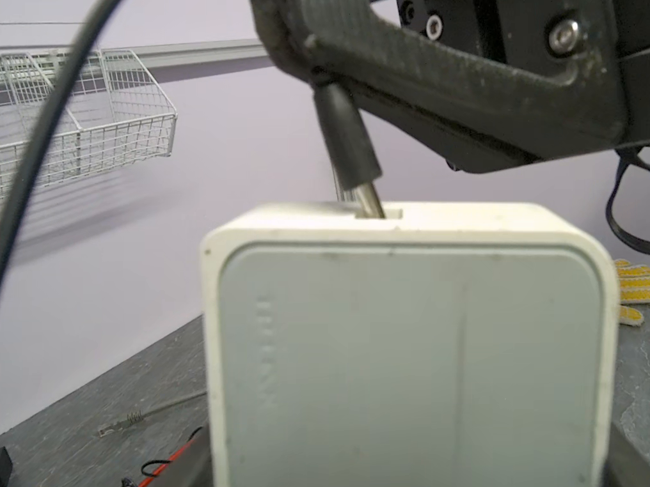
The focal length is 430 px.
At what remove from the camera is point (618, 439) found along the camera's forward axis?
0.079 meters

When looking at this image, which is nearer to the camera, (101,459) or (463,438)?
(463,438)

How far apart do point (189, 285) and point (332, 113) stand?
0.736m

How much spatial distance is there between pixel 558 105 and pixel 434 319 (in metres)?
0.052

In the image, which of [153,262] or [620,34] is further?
[153,262]

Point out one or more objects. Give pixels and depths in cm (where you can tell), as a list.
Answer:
- plug [347,135]: 7.8 cm
- cable [45,123]
- port [378,211]

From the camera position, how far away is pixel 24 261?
626 mm

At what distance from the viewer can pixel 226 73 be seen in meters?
0.788

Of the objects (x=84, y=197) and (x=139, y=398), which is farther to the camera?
(x=84, y=197)

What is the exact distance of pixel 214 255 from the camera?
0.075 meters

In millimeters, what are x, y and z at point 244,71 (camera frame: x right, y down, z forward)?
(-145, -302, 811)

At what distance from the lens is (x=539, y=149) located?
9.9cm

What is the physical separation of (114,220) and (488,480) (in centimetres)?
69.9

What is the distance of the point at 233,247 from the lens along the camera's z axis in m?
0.074

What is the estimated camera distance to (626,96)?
0.291 ft

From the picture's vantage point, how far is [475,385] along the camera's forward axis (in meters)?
0.073

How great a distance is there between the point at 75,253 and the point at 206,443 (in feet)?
2.132

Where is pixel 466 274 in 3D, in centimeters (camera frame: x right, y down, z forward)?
(2.3, 0.5, 6.9)
